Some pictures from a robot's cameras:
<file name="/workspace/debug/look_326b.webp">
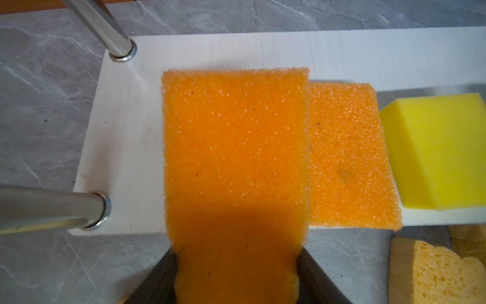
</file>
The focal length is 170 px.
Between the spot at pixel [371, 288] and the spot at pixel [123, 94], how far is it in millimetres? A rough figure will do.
The spot at pixel [371, 288] lies at a distance from the spot at pixel [123, 94] of about 329 millimetres.

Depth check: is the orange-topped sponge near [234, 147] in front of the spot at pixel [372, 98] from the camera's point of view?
yes

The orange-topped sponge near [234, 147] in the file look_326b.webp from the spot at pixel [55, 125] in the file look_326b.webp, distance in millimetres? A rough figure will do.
Straight-line distance, the orange-topped sponge near [234, 147] in the file look_326b.webp to the spot at pixel [55, 125] in the file look_326b.webp: 302 millimetres.

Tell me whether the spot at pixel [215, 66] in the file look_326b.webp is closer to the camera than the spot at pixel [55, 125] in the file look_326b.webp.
yes

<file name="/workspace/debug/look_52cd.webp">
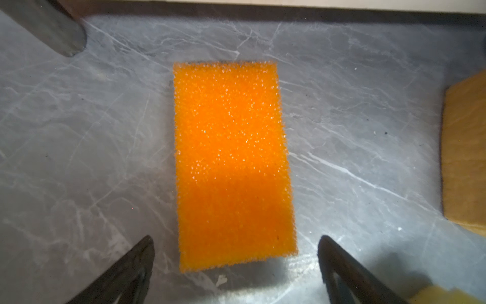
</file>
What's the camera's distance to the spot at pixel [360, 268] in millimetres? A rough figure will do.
The camera is separated from the spot at pixel [360, 268] by 69 millimetres.

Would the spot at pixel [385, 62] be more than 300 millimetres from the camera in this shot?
no

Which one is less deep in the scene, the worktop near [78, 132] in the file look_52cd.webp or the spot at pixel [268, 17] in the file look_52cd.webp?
Of the worktop near [78, 132] in the file look_52cd.webp and the spot at pixel [268, 17] in the file look_52cd.webp, the lower depth value goes to the worktop near [78, 132] in the file look_52cd.webp.

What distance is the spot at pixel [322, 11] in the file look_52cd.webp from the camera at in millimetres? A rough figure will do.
The estimated depth of the spot at pixel [322, 11] in the file look_52cd.webp from the camera is 147 millimetres.

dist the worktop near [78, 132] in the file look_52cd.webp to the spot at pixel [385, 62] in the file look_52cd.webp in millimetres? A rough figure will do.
Straight-line distance, the worktop near [78, 132] in the file look_52cd.webp to the spot at pixel [385, 62] in the file look_52cd.webp: 246 millimetres.

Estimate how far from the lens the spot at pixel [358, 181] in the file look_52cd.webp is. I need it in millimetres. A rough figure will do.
The z-distance from the camera to the spot at pixel [358, 181] in the file look_52cd.webp is 130 millimetres.

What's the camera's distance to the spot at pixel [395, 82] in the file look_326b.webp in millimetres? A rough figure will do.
Seen from the camera, the spot at pixel [395, 82] in the file look_326b.webp lies at a depth of 179 millimetres.

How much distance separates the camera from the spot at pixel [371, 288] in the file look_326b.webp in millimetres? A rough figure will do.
The depth of the spot at pixel [371, 288] in the file look_326b.webp is 185 millimetres.

